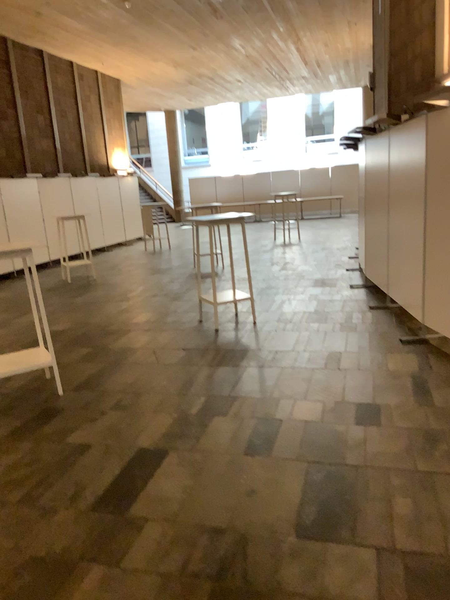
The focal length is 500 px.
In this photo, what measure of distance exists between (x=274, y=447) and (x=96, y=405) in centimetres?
148

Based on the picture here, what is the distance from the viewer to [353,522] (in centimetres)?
222

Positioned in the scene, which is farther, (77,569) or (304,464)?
(304,464)

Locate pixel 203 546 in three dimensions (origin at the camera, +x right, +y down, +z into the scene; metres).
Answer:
(-0.09, 1.09, 2.14)

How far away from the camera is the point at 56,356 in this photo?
188 inches

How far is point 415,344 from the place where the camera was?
4449 millimetres

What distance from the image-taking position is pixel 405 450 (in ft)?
9.16

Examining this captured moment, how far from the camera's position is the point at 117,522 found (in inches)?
92.6

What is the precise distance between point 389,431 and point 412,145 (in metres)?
2.71

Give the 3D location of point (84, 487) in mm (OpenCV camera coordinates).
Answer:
(-746, 1038, 2664)

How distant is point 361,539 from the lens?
6.95 ft

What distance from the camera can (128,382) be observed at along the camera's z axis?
4.11 metres

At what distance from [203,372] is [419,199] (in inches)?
95.0

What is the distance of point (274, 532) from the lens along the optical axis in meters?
2.20

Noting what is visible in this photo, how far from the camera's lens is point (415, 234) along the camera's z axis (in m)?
4.55

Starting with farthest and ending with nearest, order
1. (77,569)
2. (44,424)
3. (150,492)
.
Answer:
1. (44,424)
2. (150,492)
3. (77,569)

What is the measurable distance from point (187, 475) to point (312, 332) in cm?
257

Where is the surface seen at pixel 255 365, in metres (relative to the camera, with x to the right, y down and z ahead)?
(0.27, 0.62, 4.27)

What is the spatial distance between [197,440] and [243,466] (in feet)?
1.41

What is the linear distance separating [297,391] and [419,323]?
1633 millimetres

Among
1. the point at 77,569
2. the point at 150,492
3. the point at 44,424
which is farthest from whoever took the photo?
the point at 44,424

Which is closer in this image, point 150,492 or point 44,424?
point 150,492

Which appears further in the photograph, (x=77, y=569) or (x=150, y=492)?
(x=150, y=492)
